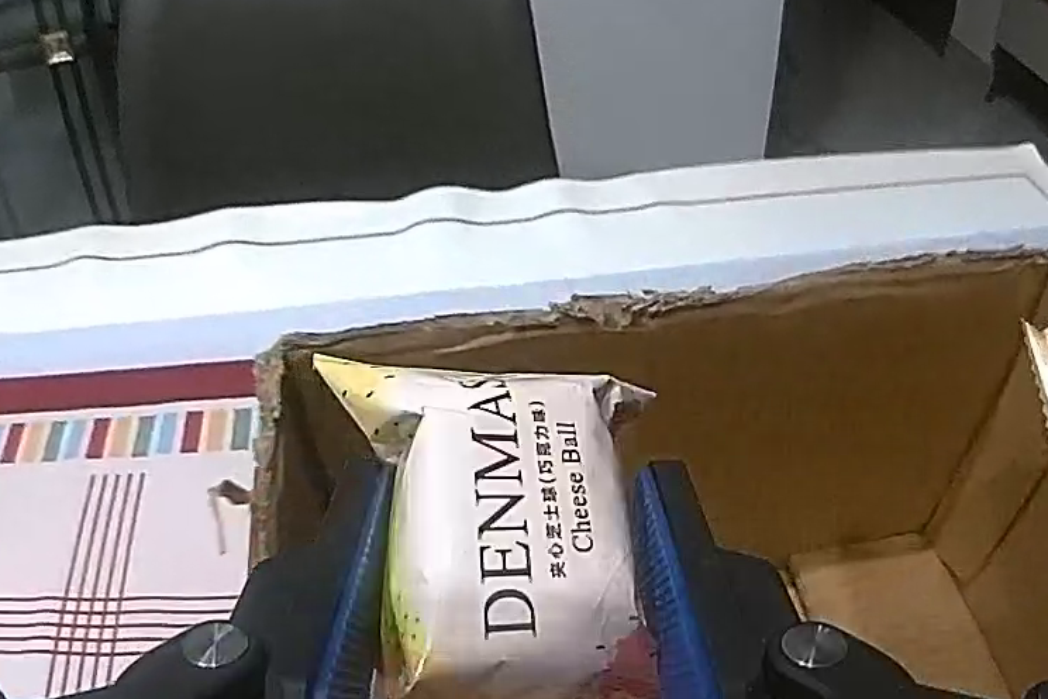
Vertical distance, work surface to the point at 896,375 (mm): 111
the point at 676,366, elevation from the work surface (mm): 130
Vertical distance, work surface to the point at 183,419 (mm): 0
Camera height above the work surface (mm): 282
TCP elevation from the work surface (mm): 177
